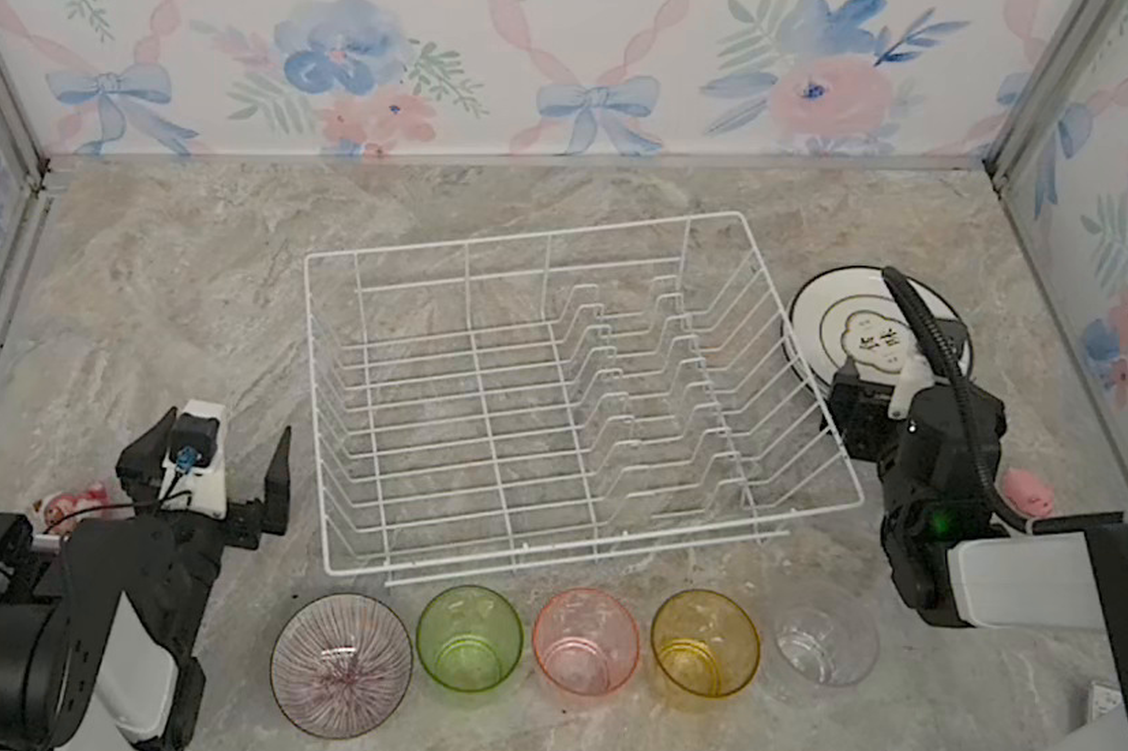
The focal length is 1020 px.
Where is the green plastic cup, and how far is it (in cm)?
(471, 637), 86.3 cm
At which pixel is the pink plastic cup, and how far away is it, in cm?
(587, 642), 86.3 cm
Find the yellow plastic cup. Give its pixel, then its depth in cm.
(705, 644), 85.8 cm
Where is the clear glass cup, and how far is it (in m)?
(816, 646), 0.866 m
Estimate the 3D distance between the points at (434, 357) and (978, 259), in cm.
62.2
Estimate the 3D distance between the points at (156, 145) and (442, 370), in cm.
48.1
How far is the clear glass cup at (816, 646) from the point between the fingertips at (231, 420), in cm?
53.7
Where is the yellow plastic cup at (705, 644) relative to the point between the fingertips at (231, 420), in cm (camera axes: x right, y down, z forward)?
40.6, 18.4, -2.8
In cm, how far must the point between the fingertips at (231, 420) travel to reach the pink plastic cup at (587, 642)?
35.9
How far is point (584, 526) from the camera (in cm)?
92.8
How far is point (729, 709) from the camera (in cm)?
83.9
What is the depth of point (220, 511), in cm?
79.8
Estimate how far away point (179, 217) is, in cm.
117.7
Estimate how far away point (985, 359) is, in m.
1.058
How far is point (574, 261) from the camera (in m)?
1.143
